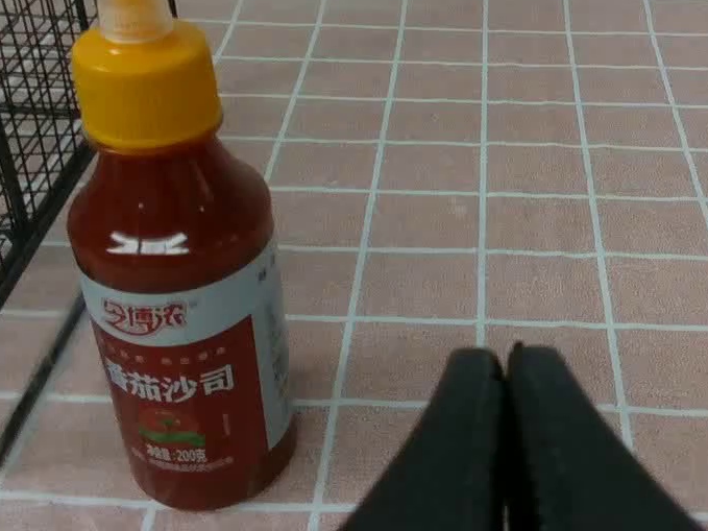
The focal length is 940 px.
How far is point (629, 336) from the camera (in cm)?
34.7
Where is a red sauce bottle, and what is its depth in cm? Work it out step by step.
Position in the image: (170, 224)
Edge pixels: (68, 223), (269, 198)
Size in the image = sqrt((269 - 68)^2 + (223 - 198)^2) = 203 px
Real size ≈ 4.9 cm
Distance = focal length * real size / size in the image = 940 * 4.9 / 203 = 22.7 cm
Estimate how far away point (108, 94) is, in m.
0.210
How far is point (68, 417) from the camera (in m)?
0.311
